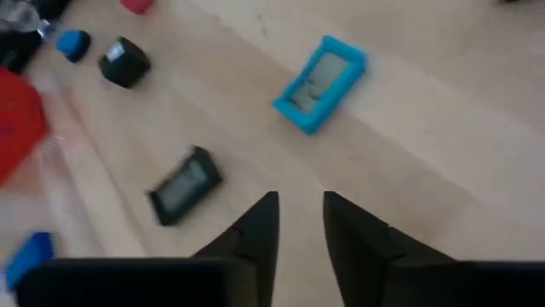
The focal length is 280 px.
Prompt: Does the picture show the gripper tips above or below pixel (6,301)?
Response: The gripper tips appear above pixel (6,301) in the picture.

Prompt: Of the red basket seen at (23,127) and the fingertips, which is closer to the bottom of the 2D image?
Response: The fingertips are closer to the bottom edge than the red basket seen at (23,127).

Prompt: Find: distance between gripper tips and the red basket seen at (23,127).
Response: My estimate: 40.1cm.

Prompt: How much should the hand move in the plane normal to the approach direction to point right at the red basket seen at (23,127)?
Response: It's 32.3cm left and 3.1cm down in the gripper's frame.

